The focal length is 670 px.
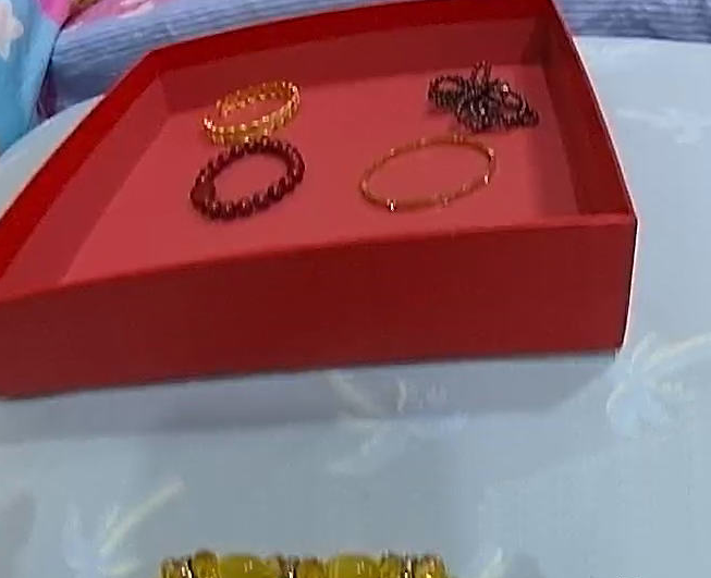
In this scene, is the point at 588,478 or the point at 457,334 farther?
the point at 457,334

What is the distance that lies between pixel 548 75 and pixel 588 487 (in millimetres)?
250

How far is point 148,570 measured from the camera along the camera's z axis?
177mm

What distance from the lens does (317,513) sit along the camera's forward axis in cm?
17.9

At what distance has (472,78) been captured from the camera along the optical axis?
0.339 metres

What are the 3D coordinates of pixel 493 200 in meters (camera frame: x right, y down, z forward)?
(0.055, -0.037, 0.272)

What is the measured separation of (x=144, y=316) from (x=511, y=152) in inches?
7.04

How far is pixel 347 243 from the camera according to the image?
18.1 centimetres

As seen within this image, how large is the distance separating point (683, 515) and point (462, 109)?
23.5 cm

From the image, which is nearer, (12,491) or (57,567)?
(57,567)

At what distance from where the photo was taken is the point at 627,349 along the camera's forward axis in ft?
0.651

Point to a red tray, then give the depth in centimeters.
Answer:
[332, 324], 20.2 centimeters

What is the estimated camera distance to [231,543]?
177 millimetres

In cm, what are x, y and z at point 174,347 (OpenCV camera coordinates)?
(-5.9, 1.7, 21.6)

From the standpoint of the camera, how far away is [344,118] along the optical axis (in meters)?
0.357

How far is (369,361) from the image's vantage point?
8.36 inches

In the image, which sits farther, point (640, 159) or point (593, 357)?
point (640, 159)

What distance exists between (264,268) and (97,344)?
0.072m
